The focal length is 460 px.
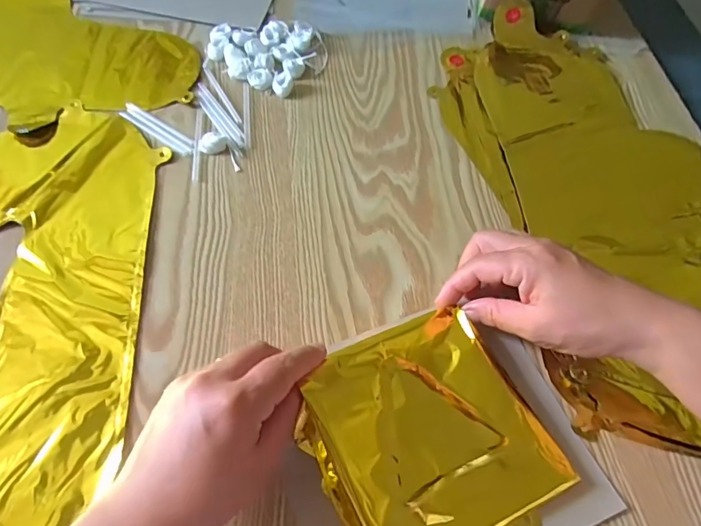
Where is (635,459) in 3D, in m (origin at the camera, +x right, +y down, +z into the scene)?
(0.187, 0.129, 0.316)

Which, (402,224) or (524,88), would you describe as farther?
(524,88)

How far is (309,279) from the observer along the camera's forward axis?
36.1cm

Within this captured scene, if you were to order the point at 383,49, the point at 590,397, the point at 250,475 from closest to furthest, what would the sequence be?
1. the point at 250,475
2. the point at 590,397
3. the point at 383,49

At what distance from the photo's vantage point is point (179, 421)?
0.226 metres

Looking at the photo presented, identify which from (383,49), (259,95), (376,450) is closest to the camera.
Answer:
(376,450)

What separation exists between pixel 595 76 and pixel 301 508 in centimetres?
49.0

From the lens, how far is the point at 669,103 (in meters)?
0.486

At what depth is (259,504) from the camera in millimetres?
282

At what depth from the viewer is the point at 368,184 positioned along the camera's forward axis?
410 millimetres

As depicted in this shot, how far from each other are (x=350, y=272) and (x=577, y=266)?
15.7 cm

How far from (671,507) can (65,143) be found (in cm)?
53.9

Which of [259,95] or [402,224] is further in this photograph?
[259,95]

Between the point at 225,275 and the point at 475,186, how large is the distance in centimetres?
23.0

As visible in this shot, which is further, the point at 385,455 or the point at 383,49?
the point at 383,49

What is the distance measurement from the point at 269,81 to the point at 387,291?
0.805 ft

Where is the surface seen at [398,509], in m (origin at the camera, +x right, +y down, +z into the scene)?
(0.027, 0.144, 0.273)

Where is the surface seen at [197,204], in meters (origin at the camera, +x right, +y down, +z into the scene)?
(-0.130, -0.050, 0.386)

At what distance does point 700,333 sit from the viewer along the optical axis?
268mm

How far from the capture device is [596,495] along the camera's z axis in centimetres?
30.1

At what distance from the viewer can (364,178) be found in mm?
412

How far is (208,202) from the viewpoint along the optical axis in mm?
388

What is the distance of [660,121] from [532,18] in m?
0.169
